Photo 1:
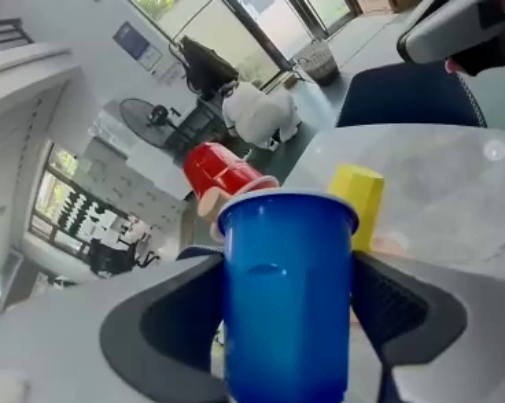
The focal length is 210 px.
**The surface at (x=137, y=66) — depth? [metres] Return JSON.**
{"value_m": 2.22}

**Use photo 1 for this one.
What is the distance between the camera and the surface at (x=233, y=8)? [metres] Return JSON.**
{"value_m": 2.06}

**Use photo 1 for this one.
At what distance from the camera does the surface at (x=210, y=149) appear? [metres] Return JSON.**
{"value_m": 0.19}

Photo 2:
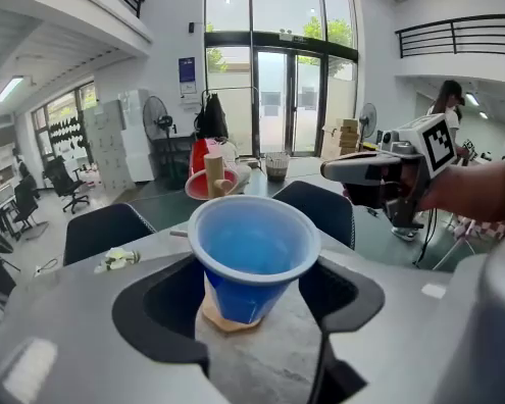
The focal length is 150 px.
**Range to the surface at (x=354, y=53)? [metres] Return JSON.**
{"value_m": 2.18}

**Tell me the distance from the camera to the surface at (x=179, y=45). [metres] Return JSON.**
{"value_m": 1.70}

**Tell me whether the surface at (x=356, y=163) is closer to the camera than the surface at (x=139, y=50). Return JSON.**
{"value": true}

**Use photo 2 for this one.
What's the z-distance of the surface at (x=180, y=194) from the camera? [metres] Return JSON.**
{"value_m": 2.18}

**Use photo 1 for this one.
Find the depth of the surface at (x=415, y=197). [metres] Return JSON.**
{"value_m": 0.32}

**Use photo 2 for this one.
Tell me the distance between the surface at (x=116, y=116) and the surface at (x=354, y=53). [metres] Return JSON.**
{"value_m": 5.26}

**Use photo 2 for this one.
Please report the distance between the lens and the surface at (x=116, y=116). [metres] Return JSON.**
{"value_m": 1.89}

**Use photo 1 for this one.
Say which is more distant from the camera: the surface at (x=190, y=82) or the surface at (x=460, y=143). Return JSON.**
{"value": "surface at (x=190, y=82)"}

